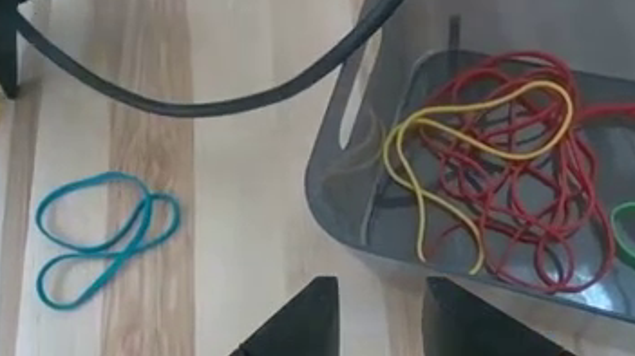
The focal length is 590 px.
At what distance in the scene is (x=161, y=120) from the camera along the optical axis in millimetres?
311

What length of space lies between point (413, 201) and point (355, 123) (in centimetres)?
6.1

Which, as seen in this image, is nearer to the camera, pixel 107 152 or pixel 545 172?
pixel 545 172

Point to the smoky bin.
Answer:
[368,140]

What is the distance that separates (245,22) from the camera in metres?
0.325

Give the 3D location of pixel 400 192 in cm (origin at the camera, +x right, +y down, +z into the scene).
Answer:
(3.8, 0.7, 27.1)

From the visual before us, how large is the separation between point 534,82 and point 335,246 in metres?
0.120

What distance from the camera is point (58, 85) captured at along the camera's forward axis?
33.2 centimetres

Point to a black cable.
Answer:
(259, 100)

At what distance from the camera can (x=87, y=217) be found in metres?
0.297

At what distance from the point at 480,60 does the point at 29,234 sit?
241 mm

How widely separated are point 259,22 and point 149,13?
6.7cm

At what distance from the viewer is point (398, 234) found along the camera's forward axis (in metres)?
0.263

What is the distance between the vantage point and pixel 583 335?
0.766ft

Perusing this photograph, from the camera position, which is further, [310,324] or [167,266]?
[167,266]

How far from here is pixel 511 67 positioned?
282 mm

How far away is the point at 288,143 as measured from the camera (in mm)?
292

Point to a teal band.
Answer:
[107,237]

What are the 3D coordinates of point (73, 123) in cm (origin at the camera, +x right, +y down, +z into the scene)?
(-13.1, -2.9, 32.0)

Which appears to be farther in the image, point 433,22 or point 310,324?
point 433,22
